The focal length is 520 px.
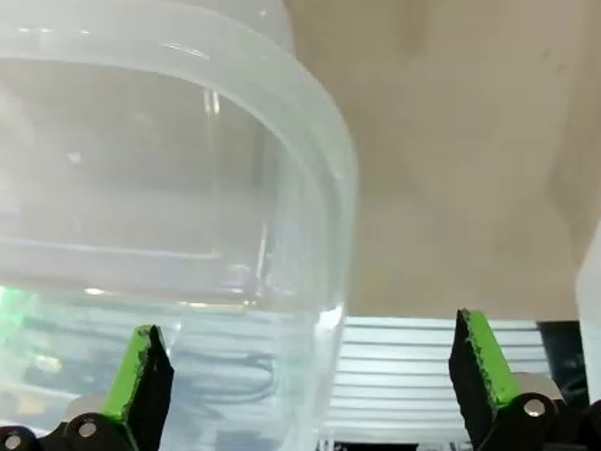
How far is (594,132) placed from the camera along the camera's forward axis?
18.1cm

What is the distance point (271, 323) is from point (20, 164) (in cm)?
14.3

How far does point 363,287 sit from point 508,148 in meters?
0.10

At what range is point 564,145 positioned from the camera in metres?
0.19

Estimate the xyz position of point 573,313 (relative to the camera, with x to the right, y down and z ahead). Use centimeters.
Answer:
(15.1, 5.0, 26.0)

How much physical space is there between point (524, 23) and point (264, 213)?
0.13 meters

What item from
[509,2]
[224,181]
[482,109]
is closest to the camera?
[509,2]

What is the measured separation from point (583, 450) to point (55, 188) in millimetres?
221

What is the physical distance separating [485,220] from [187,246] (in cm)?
13.5

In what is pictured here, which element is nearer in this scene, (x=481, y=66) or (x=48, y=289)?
(x=481, y=66)

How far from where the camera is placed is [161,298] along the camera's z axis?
0.824ft

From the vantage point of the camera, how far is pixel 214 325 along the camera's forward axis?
0.26m

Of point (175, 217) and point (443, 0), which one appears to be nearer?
point (443, 0)

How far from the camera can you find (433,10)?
15.6 centimetres

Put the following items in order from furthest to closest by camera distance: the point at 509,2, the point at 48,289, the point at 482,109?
the point at 48,289 > the point at 482,109 > the point at 509,2

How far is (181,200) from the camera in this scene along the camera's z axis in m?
0.22

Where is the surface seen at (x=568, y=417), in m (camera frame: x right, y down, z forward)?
(0.057, 0.041, 0.095)

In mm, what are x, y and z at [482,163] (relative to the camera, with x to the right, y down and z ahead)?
(72, -24, 196)

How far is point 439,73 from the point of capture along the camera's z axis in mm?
171

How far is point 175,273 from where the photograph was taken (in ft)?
0.82

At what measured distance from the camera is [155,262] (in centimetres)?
24.6

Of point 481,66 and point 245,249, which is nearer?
point 481,66

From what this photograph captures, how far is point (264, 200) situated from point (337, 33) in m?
0.08
